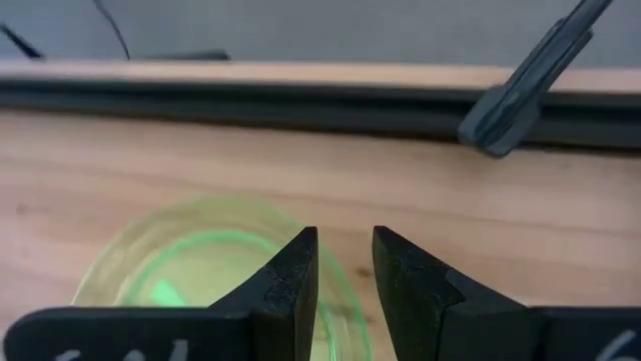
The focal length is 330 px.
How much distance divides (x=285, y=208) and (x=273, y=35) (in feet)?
3.415

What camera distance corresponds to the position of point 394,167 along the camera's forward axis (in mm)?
163

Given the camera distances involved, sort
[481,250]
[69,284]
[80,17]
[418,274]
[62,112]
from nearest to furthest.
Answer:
1. [418,274]
2. [481,250]
3. [69,284]
4. [62,112]
5. [80,17]

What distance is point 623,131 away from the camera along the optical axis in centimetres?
13.3

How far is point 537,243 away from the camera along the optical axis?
14.0cm

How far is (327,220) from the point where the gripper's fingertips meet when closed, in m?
0.055

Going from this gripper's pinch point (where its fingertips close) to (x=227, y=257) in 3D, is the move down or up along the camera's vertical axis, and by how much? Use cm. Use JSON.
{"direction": "down", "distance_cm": 2.1}

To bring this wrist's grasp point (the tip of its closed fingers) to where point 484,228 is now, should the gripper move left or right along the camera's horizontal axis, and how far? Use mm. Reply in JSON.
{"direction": "right", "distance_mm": 65}

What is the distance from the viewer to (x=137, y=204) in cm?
19.5

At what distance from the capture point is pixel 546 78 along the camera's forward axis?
5.13 inches

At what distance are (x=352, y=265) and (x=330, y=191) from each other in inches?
1.52

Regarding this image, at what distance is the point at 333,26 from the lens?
103.2cm

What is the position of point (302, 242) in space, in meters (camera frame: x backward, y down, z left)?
(-0.090, 0.017, 0.004)

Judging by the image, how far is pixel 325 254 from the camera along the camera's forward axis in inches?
6.30

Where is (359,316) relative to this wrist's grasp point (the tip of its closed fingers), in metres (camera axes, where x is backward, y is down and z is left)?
(-0.040, 0.043, -0.008)

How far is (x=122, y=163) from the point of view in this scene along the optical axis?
205mm

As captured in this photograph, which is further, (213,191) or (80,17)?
(80,17)

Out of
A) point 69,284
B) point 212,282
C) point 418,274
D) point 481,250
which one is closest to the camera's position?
point 418,274

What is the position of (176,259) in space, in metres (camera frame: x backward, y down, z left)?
(-0.179, 0.043, 0.079)

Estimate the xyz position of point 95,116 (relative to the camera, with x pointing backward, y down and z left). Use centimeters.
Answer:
(-22.0, -4.4, 15.2)

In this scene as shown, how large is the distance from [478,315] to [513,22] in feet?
3.415

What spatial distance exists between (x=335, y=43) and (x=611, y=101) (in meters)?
0.977

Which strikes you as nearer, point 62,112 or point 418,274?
point 418,274

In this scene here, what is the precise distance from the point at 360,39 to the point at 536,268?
3.242 ft

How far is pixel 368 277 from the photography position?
0.501 feet

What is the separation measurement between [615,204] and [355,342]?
0.127 meters

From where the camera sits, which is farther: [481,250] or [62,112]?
[62,112]
